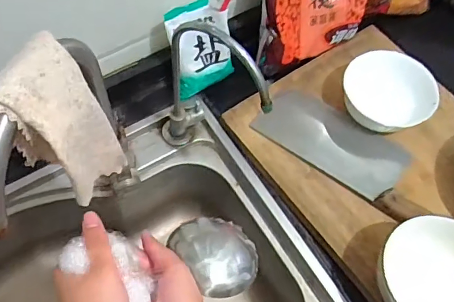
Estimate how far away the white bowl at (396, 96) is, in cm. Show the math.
Opposite edges: (343, 91), (439, 91)
Physical size ≈ 13.4 cm
Size in the image = 439 − 343 = 96 px
Focal length ≈ 450 px
Distance from the camera = focal length × physical size ÷ size in the image = 450 × 13.4 ÷ 96 = 62.8 cm
